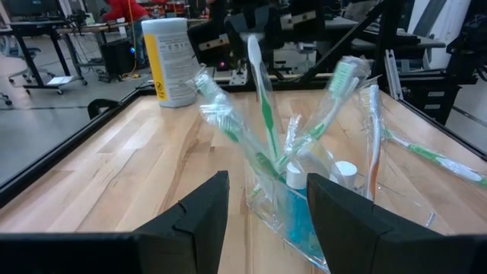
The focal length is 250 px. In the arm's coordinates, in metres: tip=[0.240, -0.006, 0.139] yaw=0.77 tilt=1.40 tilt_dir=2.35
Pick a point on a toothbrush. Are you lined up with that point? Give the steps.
Toothbrush: pixel (457, 167)
Spot straight below the gripper: below the picture
Error right in the picture ≈ 0.297 m
Error up in the picture ≈ 0.209 m
Picture right, in the arm's axes = (cos(yaw), sin(yaw)) = (cos(0.77), sin(0.77)) = (0.718, 0.696)
Picture up, in the arm's axes = (-sin(yaw), cos(yaw)) = (-0.696, 0.718)
Move = error right × picture right + error up × picture up = 0.297 × (0.718, 0.696) + 0.209 × (-0.696, 0.718) = (0.068, 0.357) m
New position = tip + move = (0.240, -0.006) + (0.068, 0.357) = (0.308, 0.351) m
Distance to move = √(0.068² + 0.357²) = 0.363 m
Lined up (within 0.02 m)? 0.363 ≥ 0.02, so no
